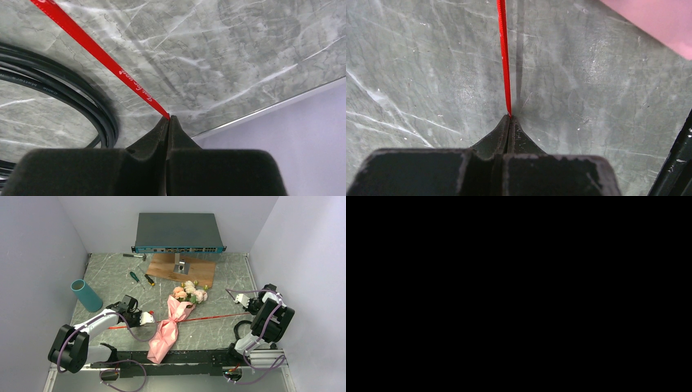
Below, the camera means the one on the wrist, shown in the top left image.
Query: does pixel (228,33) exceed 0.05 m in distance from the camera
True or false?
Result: True.
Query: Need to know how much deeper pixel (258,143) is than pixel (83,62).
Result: 0.098 m.
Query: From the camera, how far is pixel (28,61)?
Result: 0.103 m.
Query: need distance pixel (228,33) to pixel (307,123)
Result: 0.166 m.
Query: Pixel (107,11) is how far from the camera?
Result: 0.102 m.
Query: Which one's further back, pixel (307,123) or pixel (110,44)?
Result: Pixel (307,123).
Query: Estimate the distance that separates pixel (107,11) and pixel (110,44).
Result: 0.020 m.
